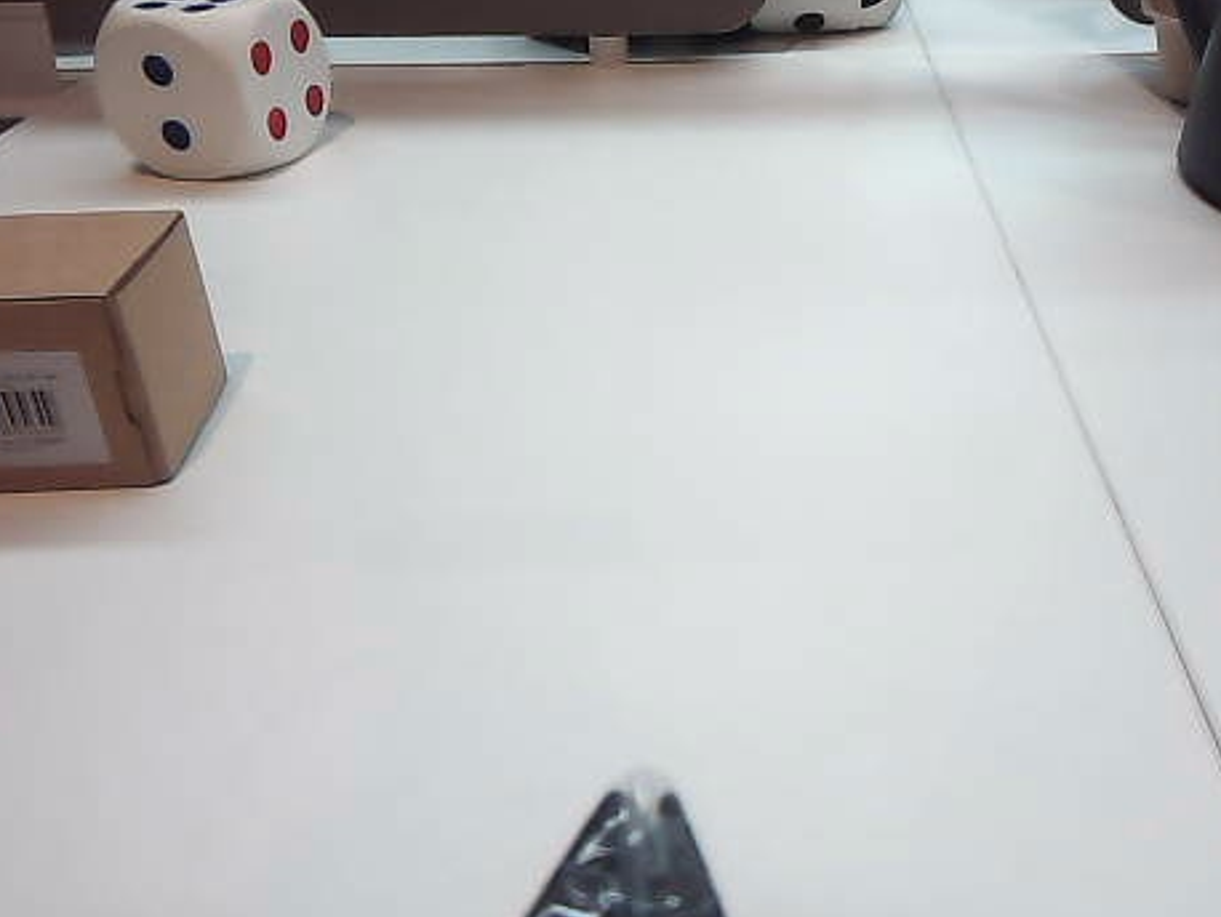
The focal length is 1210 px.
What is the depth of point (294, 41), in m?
0.61
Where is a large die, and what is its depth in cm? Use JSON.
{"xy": [209, 62], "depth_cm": 56.7}
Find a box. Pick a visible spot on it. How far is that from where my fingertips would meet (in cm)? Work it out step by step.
Where the fingertips would meet: pixel (640, 796), depth ≈ 9.6 cm
Box: pixel (54, 361), depth ≈ 36.0 cm
Forward = object depth - fingertip depth = 36.0 - 9.6 = 26.4 cm
Right of the fingertips ≈ -19.7 cm
Down from the fingertips ≈ -2.6 cm
Straight-line distance = sqrt(forward^2 + right^2 + down^2) = sqrt(26.4^2 + (-19.7)^2 + (-2.6)^2) = 33.0 cm
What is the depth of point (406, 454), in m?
0.39
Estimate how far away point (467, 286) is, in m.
0.50
